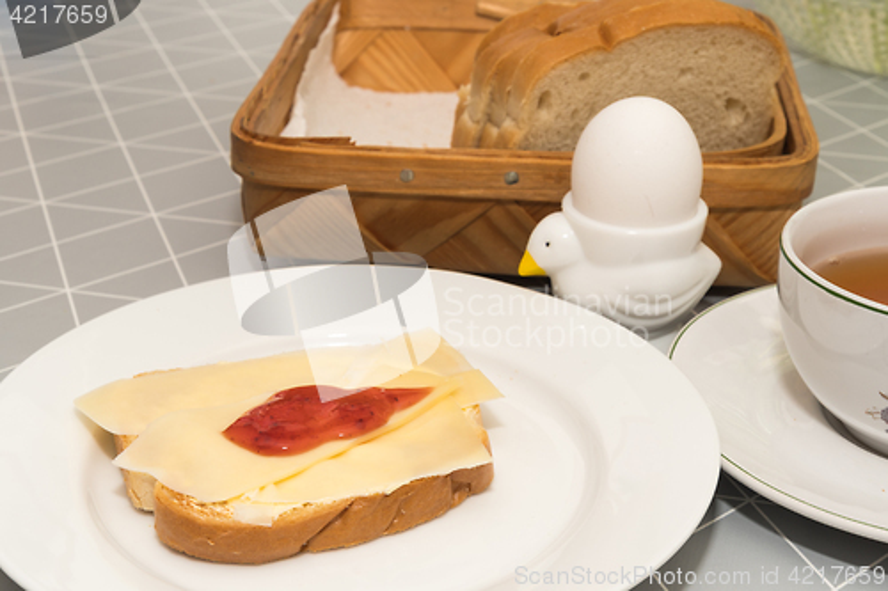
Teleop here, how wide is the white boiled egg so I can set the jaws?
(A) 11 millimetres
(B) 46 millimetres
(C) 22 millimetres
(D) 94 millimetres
(B) 46 millimetres
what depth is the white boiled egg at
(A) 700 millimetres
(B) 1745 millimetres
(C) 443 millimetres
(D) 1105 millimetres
(C) 443 millimetres
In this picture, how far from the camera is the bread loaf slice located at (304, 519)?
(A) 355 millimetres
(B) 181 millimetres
(A) 355 millimetres
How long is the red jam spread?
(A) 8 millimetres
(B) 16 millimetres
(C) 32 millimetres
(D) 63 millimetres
(D) 63 millimetres
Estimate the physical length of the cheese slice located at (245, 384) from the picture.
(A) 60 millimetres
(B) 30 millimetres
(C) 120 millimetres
(C) 120 millimetres
